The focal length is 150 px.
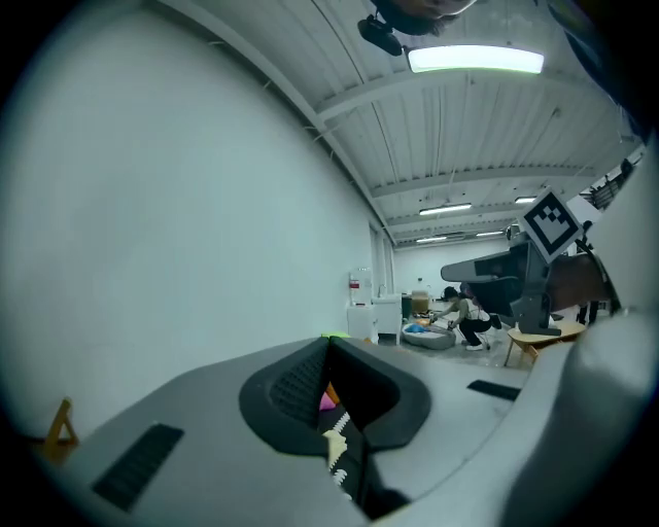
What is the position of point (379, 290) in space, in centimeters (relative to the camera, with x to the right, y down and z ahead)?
(115.2, 63.6, 329.9)

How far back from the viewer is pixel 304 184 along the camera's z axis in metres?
1.279

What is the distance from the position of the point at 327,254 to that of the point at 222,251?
994 mm

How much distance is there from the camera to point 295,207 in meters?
1.158

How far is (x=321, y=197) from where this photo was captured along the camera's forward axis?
1.526 meters

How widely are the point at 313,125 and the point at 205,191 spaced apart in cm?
132.9

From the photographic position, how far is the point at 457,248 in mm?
4067

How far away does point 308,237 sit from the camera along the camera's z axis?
4.173 feet

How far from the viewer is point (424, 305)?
3876 millimetres

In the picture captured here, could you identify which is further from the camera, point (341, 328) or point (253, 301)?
point (341, 328)

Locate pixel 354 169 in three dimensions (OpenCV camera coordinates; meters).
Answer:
(0.388, -1.292, 1.977)

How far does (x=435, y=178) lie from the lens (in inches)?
85.80

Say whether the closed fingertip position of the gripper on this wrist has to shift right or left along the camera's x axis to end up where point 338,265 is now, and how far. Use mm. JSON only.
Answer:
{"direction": "right", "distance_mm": 116}

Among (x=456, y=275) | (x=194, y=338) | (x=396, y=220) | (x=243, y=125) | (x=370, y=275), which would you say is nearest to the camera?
(x=456, y=275)

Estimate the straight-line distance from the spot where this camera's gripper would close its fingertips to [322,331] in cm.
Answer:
134.2

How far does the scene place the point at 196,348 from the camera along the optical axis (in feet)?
1.628

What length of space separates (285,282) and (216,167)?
78.4 cm

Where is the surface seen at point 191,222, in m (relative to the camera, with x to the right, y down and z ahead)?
(-0.580, -0.167, 0.535)

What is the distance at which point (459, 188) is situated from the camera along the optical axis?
7.752ft

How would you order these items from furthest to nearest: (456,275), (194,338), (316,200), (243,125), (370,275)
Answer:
(370,275), (316,200), (243,125), (194,338), (456,275)

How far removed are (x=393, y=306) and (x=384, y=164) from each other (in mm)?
2338

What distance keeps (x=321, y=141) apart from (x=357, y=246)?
1.494 metres

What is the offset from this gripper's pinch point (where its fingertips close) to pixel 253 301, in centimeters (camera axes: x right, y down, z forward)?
(-40.4, 16.0, 68.2)

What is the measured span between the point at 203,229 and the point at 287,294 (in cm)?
63.8

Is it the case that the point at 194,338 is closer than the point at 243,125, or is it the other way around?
the point at 194,338

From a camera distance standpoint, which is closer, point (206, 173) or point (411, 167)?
point (206, 173)

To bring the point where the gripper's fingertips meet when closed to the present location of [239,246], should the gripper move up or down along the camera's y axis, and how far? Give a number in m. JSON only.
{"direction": "up", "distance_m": 0.133}
